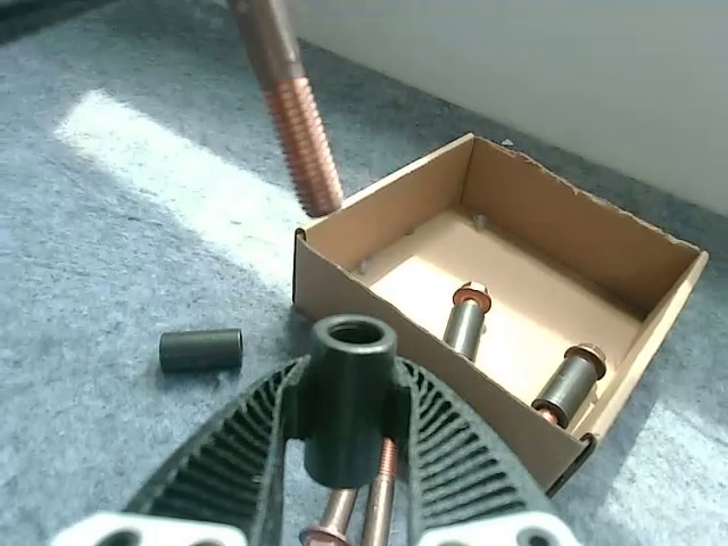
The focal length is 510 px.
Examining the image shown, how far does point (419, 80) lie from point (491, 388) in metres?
0.375

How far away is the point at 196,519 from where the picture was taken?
0.246ft

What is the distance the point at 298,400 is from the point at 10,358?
185 mm

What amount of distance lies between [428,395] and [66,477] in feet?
0.529

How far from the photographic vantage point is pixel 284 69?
102 mm

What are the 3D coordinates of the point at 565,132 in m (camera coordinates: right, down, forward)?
(0.160, -0.120, 0.437)

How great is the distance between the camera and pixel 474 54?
0.446 m

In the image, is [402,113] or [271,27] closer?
[271,27]

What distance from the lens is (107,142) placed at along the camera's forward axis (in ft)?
1.166

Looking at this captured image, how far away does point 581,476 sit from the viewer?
0.223 metres

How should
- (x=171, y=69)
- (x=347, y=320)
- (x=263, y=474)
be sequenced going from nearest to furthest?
1. (x=263, y=474)
2. (x=347, y=320)
3. (x=171, y=69)

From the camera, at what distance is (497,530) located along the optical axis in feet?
0.237

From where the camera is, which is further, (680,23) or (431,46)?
(431,46)

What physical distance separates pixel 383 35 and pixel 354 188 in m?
0.211

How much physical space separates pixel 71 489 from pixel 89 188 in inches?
7.68

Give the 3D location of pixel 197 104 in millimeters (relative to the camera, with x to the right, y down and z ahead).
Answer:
(-144, -136, 413)

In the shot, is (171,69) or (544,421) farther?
(171,69)

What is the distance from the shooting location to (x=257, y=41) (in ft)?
0.333

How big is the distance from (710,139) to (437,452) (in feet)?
1.293

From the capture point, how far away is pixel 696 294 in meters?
0.326

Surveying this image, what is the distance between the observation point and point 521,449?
196 mm

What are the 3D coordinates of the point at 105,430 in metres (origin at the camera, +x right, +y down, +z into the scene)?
(-0.110, 0.063, 0.208)

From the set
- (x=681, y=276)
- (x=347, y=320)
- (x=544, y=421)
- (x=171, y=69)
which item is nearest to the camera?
(x=347, y=320)
